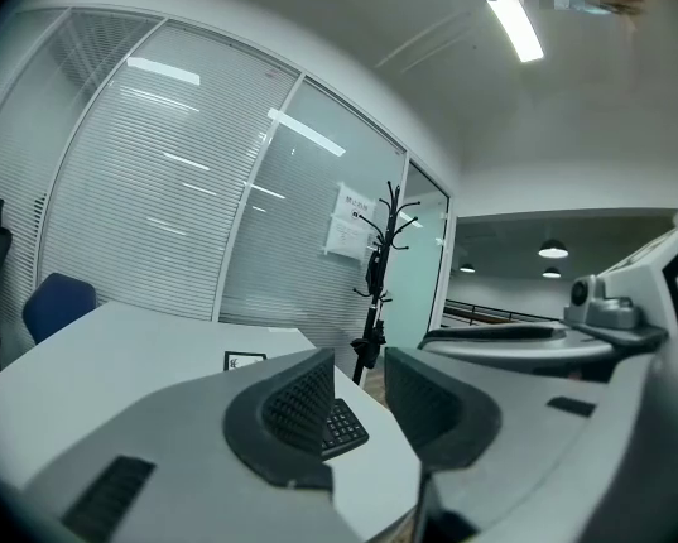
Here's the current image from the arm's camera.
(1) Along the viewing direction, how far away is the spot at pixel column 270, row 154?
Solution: 95 cm.
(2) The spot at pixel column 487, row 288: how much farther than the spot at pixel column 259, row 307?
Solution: 387 cm.
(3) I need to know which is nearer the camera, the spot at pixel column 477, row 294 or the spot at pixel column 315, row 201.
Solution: The spot at pixel column 315, row 201.
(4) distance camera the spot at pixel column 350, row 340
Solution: 138 cm.
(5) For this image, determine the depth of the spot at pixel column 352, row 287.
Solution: 134 cm.
